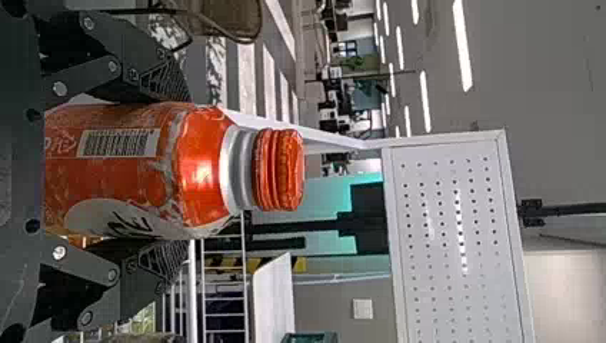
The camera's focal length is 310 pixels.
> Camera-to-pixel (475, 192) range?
18.6 inches
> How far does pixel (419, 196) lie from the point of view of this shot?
19.1 inches
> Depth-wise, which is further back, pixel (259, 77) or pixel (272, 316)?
pixel (259, 77)
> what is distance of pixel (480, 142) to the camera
18.9 inches
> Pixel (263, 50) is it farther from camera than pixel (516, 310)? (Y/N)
Y
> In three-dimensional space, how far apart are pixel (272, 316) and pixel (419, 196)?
41.8 inches
